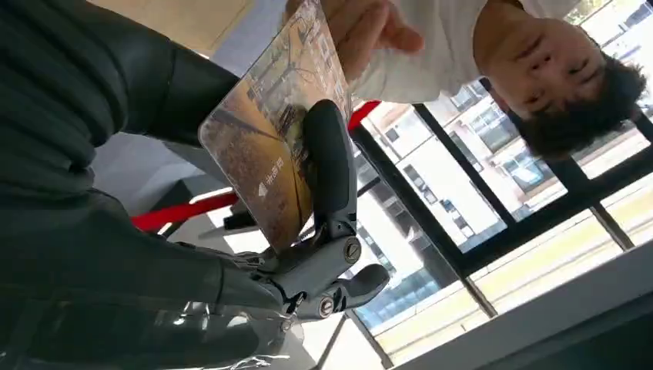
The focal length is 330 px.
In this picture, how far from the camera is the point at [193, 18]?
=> Maybe 537 mm.
